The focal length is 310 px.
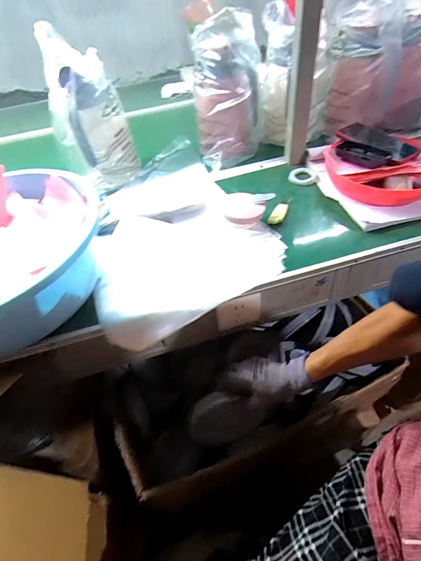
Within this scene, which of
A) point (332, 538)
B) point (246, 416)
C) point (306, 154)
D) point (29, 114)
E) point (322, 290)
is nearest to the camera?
point (332, 538)

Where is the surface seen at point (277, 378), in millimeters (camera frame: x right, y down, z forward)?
(104, 152, 482)

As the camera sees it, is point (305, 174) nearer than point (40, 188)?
No

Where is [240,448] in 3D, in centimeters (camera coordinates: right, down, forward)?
(5.4, 30.4, 56.8)

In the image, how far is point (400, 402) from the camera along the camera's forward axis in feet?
2.78

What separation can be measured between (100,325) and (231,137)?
0.54 metres

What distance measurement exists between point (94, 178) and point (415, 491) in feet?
2.58

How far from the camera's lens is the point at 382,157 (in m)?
0.61

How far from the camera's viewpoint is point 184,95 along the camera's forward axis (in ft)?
3.53

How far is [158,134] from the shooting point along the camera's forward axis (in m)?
1.14

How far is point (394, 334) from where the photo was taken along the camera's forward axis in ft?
1.34

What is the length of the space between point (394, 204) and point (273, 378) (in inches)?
15.61

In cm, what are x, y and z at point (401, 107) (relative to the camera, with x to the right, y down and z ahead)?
(49.2, -44.4, 77.3)

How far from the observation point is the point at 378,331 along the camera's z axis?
418 mm

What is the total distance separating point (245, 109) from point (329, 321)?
0.55 m

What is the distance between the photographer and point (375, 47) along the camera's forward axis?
659 mm

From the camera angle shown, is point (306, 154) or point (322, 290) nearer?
point (322, 290)

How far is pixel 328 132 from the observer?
82.1 cm

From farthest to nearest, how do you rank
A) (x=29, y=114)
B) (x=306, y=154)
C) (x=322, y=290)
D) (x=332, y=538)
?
(x=29, y=114) → (x=306, y=154) → (x=322, y=290) → (x=332, y=538)

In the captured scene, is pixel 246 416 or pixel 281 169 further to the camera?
pixel 281 169

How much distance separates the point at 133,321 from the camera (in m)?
0.50

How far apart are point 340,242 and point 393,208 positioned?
0.417 feet

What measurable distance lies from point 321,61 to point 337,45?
0.07 metres
